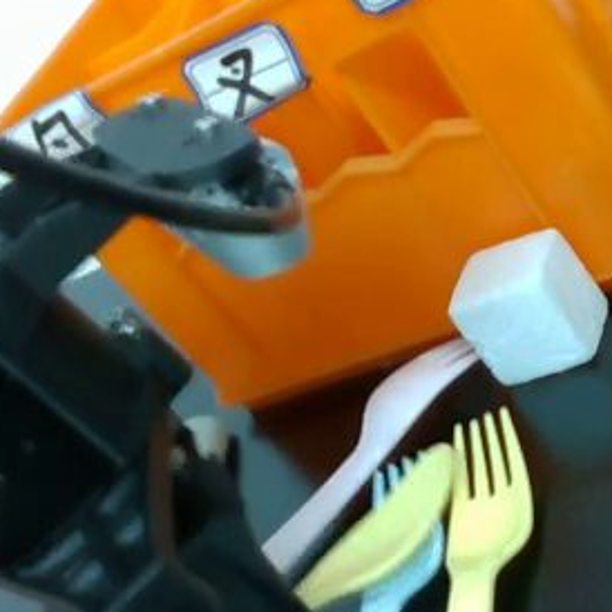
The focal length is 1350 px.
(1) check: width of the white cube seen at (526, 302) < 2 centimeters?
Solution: No.
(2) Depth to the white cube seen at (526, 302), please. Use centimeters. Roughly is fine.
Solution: 41 centimeters.
